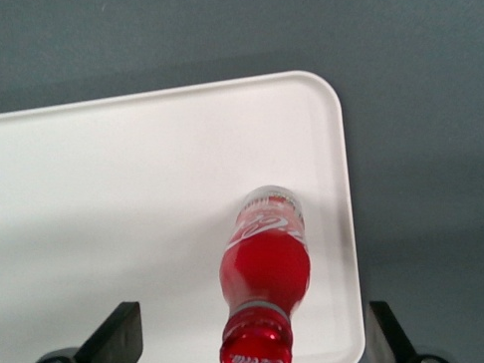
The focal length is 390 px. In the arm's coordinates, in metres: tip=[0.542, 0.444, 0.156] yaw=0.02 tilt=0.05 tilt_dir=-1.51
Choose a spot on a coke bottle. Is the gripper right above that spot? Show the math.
Coke bottle: at (264, 273)
Spot straight below the gripper: (254, 275)
Gap right in the picture: about 0.005 m
Gap up in the picture: about -0.002 m
Picture right, in the arm's axes = (cos(yaw), sin(yaw)) = (cos(0.02), sin(0.02)) = (1.000, 0.020)
Picture up, in the arm's axes = (-sin(yaw), cos(yaw)) = (-0.020, 1.000)
Move = gap right * picture right + gap up * picture up = 0.005 * (1.000, 0.020) + (-0.002) * (-0.020, 1.000) = (0.005, -0.002) m
Target = tip + move = (0.542, 0.444) + (0.005, -0.002) = (0.547, 0.442) m
Distance to move = sqrt(0.005^2 + (-0.002)^2) = 0.005 m
Lined up (within 0.02 m)? 0.005 < 0.02, so yes
